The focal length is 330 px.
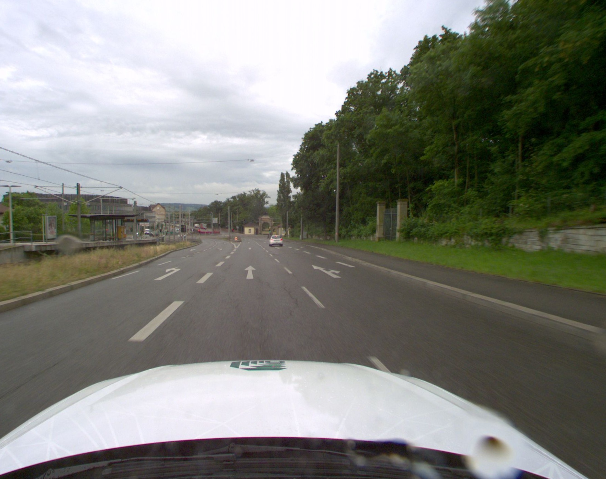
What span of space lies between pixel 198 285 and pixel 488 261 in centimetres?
1108

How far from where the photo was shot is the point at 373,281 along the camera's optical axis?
453 inches

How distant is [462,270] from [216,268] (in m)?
10.1

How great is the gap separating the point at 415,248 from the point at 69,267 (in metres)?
19.8

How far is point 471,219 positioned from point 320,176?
1321 inches

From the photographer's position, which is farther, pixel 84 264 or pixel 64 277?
pixel 84 264

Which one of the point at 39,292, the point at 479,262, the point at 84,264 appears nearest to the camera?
the point at 39,292

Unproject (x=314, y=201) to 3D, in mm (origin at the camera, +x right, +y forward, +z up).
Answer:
(1292, 50988, 5733)

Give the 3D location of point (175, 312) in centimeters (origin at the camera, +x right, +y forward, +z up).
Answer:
(-265, 657, -148)

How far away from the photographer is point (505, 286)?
9.57 m

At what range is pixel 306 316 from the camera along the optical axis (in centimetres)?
656

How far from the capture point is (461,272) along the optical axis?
1270cm

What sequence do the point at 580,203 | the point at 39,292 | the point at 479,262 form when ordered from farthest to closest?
the point at 580,203 → the point at 479,262 → the point at 39,292

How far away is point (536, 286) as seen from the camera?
31.3 feet

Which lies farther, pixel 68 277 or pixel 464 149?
pixel 464 149

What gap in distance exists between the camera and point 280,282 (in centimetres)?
1109

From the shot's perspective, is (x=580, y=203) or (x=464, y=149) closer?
(x=580, y=203)

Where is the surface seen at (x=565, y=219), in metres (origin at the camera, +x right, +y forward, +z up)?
(9.88, 14.60, 0.80)

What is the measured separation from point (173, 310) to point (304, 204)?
46.2 m

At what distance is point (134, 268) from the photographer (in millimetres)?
15100

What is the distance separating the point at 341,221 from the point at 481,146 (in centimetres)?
2776

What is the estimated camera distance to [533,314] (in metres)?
6.56

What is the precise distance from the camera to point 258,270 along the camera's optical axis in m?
14.9
